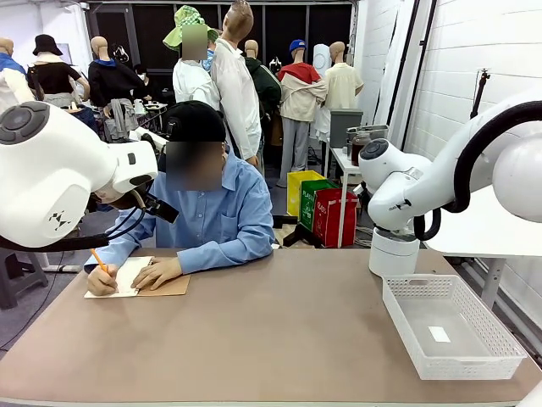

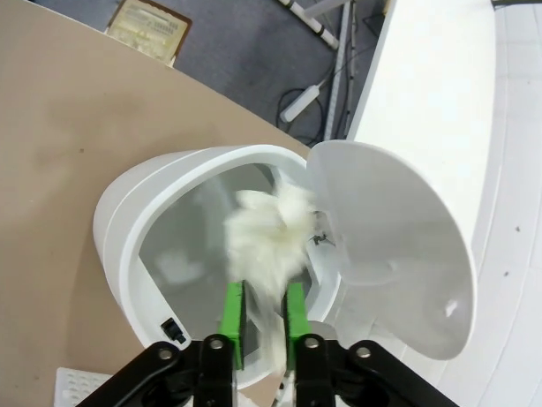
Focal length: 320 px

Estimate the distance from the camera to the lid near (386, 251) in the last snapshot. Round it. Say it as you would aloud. fourteen centimetres
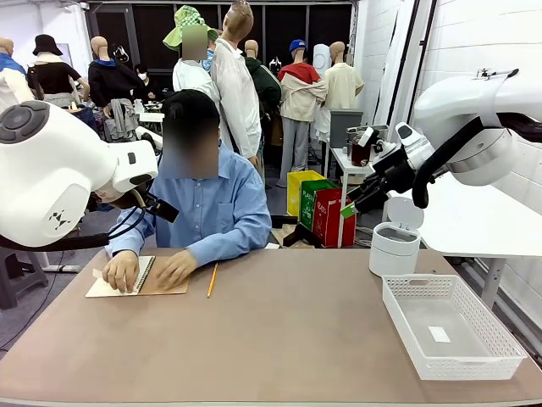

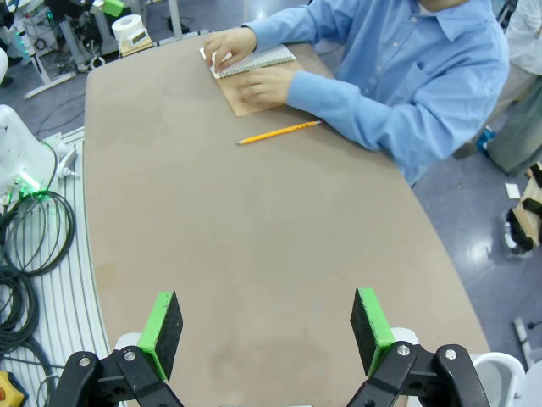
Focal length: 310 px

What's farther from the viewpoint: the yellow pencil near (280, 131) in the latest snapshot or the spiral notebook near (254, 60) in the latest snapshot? the spiral notebook
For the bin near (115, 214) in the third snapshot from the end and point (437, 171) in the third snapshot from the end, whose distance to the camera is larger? point (437, 171) in the third snapshot from the end
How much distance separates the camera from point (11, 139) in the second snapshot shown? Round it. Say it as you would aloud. eighteen centimetres
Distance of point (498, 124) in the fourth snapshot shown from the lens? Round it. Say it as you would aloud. one hundred ninety-two centimetres
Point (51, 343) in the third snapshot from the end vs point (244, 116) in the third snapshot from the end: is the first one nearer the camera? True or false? true
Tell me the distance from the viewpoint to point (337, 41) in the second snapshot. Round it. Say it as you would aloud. one hundred fifty-seven centimetres
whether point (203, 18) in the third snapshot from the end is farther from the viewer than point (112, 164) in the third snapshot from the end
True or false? true
